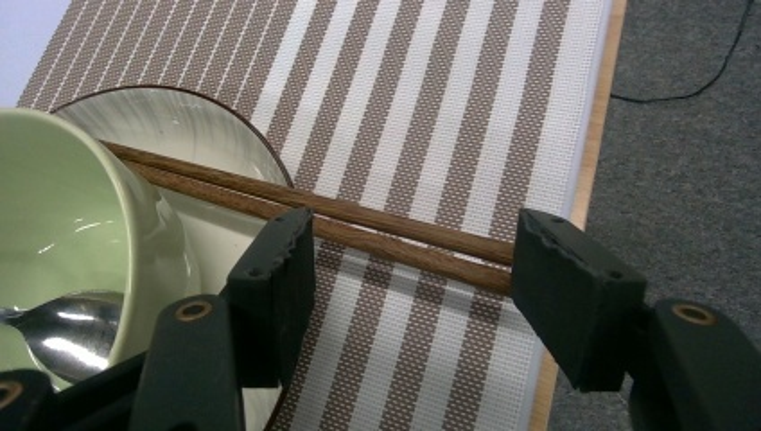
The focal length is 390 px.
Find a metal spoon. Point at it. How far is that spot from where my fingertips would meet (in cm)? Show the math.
Where the fingertips would meet: at (410, 244), depth ≈ 11.2 cm
Metal spoon: at (63, 331), depth ≈ 13.9 cm
Ahead = object depth - fingertip depth = 13.9 - 11.2 = 2.7 cm
Right of the fingertips ≈ -12.2 cm
Down from the fingertips ≈ 3.3 cm
Total distance = sqrt(ahead^2 + right^2 + down^2) = sqrt(2.7^2 + (-12.2)^2 + 3.3^2) = 12.9 cm
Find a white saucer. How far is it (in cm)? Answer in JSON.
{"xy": [212, 135], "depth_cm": 17.6}
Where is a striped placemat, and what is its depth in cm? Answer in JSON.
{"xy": [431, 81], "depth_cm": 18.3}
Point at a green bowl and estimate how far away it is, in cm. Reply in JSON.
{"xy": [63, 207], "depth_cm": 16.4}
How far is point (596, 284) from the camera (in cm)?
6.9
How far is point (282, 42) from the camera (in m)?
0.204
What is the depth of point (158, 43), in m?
0.220
